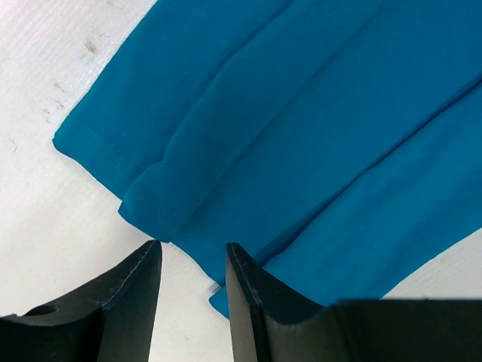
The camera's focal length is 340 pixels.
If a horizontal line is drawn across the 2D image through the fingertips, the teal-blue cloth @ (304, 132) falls above it.
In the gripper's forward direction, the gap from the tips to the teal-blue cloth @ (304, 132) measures 7.5 centimeters.
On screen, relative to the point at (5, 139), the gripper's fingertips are lower.
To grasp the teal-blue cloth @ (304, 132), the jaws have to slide right.
